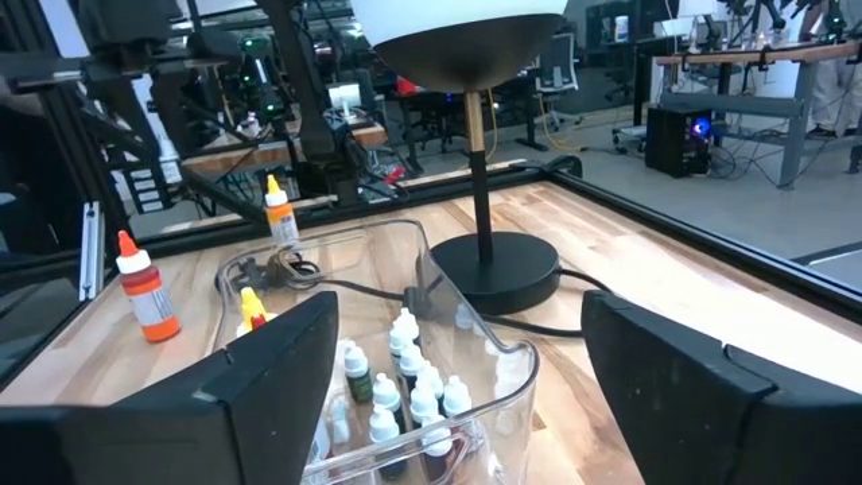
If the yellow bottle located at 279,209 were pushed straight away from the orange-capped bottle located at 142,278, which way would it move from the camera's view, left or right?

right

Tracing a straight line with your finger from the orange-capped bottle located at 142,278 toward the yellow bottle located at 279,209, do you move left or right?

right

